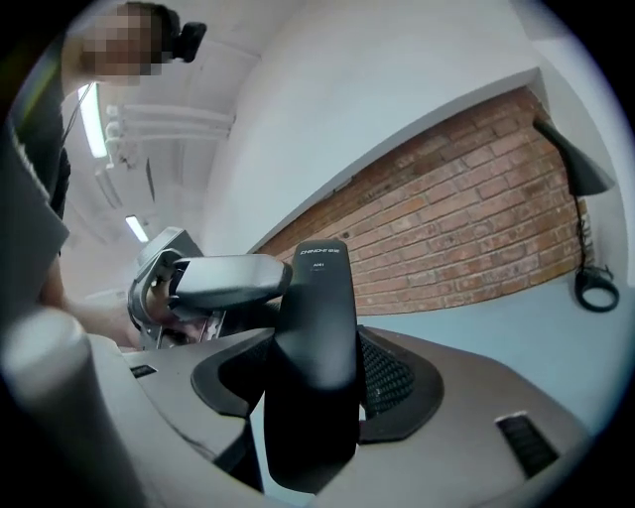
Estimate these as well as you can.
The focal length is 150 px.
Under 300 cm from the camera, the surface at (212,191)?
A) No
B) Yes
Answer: B
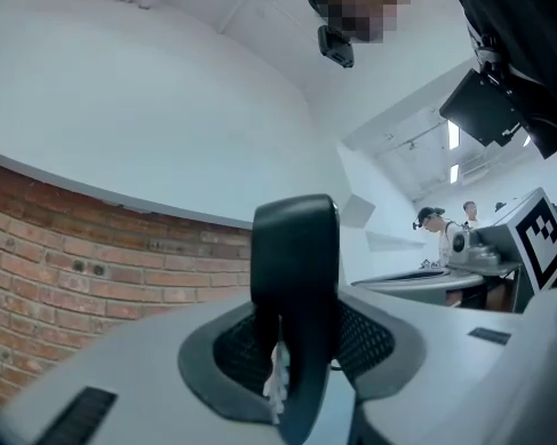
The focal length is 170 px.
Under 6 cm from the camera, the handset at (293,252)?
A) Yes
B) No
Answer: B
